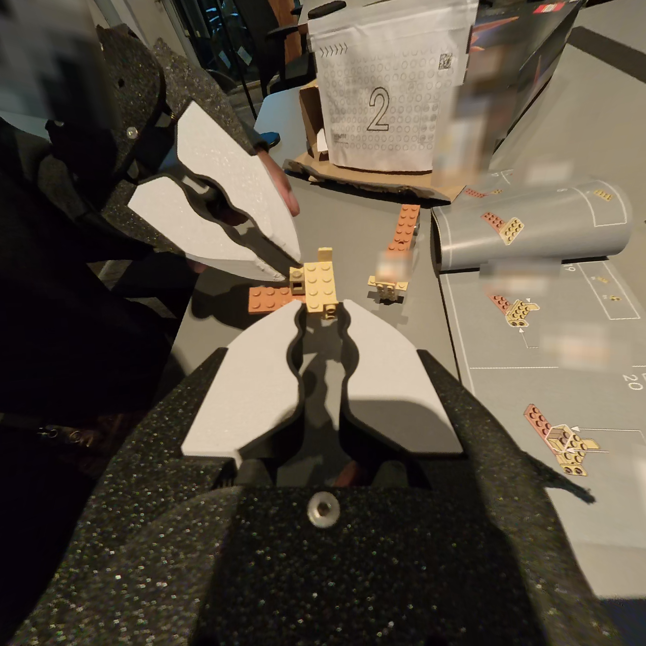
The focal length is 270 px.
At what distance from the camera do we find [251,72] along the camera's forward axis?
341.9cm

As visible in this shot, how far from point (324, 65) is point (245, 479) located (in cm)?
41.9

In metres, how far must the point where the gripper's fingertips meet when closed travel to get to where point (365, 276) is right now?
0.134

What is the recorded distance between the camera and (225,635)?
0.121 ft

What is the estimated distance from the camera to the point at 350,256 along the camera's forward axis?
0.938 feet

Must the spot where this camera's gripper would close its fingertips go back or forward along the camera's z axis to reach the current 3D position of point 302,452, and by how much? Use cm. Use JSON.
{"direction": "forward", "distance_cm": 4.4}

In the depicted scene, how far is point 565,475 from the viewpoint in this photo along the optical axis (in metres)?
0.150

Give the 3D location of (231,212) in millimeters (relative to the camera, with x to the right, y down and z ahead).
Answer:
(-66, -80, 196)

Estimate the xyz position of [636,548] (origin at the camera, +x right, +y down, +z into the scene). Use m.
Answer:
(0.152, 0.109, 0.132)

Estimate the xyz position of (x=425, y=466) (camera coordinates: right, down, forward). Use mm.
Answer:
(23, 32, 61)

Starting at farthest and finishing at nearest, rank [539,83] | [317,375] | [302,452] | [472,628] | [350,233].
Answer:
[539,83], [350,233], [317,375], [302,452], [472,628]

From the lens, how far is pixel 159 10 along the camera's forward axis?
9.193ft

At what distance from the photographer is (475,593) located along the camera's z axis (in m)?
0.041

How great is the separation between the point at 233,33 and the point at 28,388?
14.727 ft

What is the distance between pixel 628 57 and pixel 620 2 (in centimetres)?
26.5

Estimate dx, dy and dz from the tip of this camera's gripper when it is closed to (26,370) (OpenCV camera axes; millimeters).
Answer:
(-223, 46, 60)

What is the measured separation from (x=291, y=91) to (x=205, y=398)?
771 mm

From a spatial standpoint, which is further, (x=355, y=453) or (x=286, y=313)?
(x=286, y=313)

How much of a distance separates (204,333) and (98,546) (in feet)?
0.775

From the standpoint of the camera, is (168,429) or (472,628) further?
(168,429)

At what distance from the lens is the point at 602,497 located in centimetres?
14.2

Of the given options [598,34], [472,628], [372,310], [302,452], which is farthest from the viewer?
[598,34]

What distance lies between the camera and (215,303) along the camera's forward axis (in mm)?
289

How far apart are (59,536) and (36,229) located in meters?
0.246

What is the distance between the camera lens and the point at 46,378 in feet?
0.703

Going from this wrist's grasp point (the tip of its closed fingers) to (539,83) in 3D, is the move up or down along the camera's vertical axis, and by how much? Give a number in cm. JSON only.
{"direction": "up", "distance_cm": 29.8}

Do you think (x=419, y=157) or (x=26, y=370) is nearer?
(x=26, y=370)
